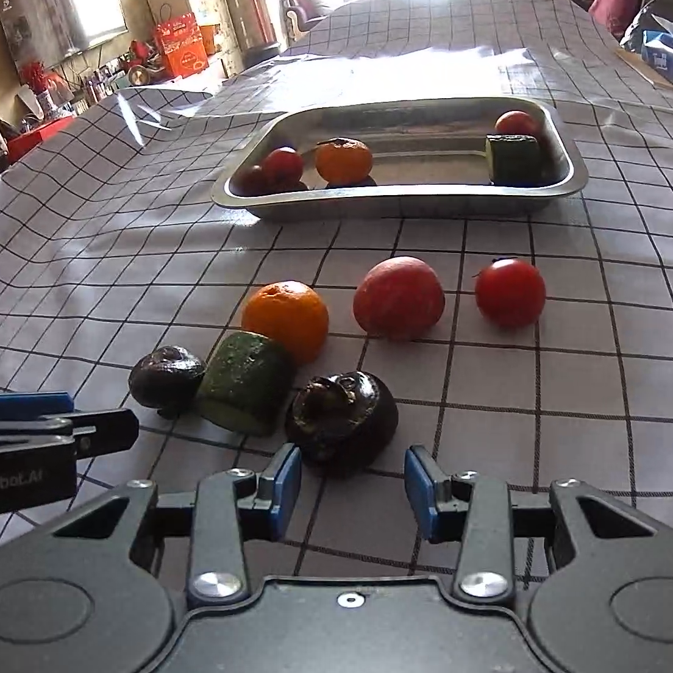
Is the red fruit seen at 400,299 narrower than a width of 1.8 cm?
nope
From the camera's view, to reach the orange seen at 288,313, which way must the red fruit seen at 400,299 travel horizontally?
left
If the robot picked up the steel tray seen at 427,145, would it need to carry it left or right to reach the orange seen at 288,313?
left
Relative to the tomato seen at 509,288, which way is the red fruit seen at 400,299 in the photo: right or left?
left
As seen in the frame, should the steel tray seen at 427,145 be carried up or down to reach the tomato seen at 509,288?
down
compared to the orange seen at 288,313, is the steel tray seen at 427,145 farther from or closer to the camera?
farther
